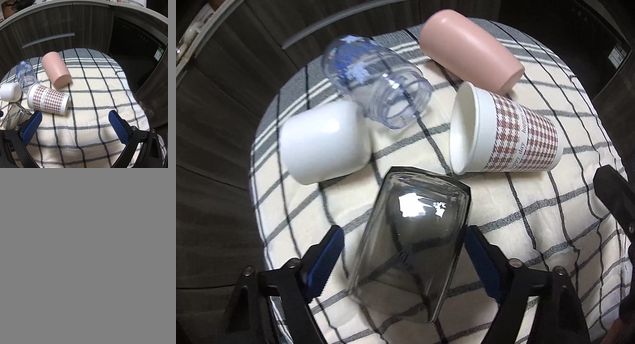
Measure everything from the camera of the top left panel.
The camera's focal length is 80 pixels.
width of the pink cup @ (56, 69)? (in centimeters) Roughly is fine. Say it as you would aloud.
Six centimetres.
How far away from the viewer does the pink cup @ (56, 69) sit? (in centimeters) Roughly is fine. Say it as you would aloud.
Twenty-two centimetres.
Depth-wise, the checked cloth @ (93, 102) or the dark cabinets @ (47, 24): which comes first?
The checked cloth.
